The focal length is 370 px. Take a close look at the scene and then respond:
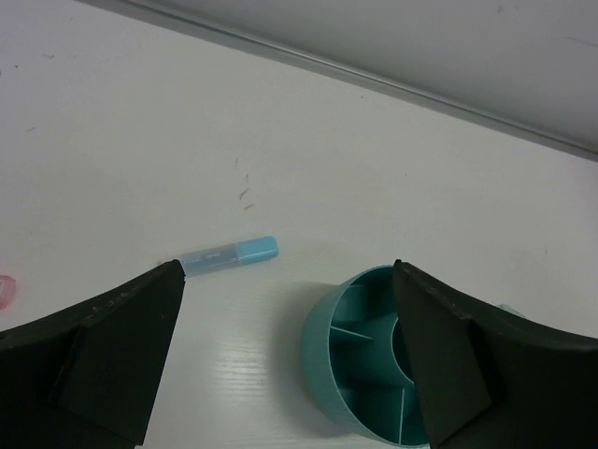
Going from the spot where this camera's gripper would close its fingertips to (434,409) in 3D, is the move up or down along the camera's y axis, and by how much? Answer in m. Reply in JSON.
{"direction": "down", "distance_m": 0.035}

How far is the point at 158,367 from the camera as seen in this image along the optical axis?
0.407ft

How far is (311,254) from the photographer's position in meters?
0.418

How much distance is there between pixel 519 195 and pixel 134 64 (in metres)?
0.591

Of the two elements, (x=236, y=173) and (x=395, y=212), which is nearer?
(x=236, y=173)

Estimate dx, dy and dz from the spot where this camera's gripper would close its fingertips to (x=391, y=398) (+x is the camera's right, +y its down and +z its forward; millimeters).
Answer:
(81, 126, 156)

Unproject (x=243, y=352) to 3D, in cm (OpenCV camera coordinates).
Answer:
(-5.7, 12.3, 35.3)

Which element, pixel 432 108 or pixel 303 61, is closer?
pixel 303 61

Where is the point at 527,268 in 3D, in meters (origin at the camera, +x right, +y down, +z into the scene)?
(0.329, 0.064, 0.530)

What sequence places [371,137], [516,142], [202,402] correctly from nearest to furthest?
1. [202,402]
2. [371,137]
3. [516,142]

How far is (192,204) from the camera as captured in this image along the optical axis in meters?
0.391

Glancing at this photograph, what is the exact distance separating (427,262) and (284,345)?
21.9 centimetres

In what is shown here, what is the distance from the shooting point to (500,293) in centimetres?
49.4

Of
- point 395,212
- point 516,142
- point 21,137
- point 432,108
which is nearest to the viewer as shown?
point 21,137

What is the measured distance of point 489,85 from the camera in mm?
643

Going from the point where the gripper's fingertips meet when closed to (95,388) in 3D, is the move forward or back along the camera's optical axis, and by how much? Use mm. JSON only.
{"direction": "back", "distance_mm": 62}

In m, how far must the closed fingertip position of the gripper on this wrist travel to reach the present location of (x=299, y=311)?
0.250

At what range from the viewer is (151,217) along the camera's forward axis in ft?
1.218

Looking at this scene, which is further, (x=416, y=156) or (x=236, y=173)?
(x=416, y=156)

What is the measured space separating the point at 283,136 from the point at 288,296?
8.03 inches

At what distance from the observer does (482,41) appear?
563mm

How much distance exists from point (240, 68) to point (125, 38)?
14.1cm

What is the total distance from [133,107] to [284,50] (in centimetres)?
24.1

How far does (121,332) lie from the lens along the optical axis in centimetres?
10.0

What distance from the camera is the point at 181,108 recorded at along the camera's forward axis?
431 millimetres

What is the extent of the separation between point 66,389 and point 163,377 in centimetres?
27.5

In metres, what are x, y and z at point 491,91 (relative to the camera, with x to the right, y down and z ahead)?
(0.341, -0.241, 0.654)
